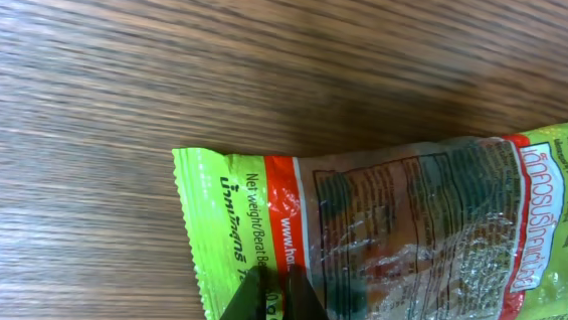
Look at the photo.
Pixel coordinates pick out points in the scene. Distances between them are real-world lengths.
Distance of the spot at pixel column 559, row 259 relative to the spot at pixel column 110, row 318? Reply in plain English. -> A straight line from the spot at pixel column 110, row 318 to the spot at pixel column 559, row 259 would be 0.15 m long.
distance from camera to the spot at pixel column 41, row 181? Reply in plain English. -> The spot at pixel column 41, row 181 is at a depth of 0.09 m.
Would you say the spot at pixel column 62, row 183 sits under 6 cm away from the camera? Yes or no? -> no
